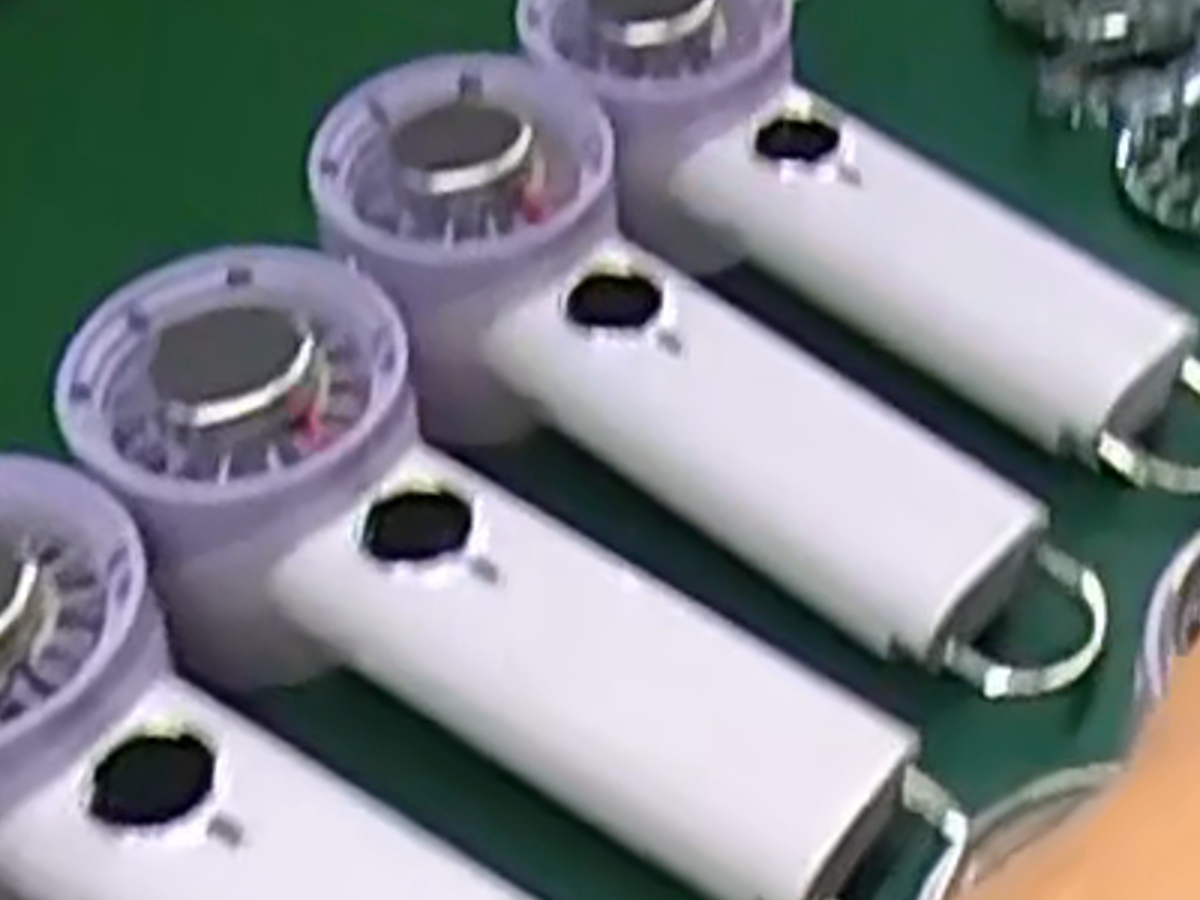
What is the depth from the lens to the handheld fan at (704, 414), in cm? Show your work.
Opposite edges: (355, 85), (1034, 700)
Real span across the view: about 18.6 cm
Span in pixels = sqrt((1034 - 355)^2 + (700 - 85)^2) = 916 px
Focal length: about 2110 px
Depth = focal length * real span / span in pixels = 2110 * 18.6 / 916 = 42.8 cm
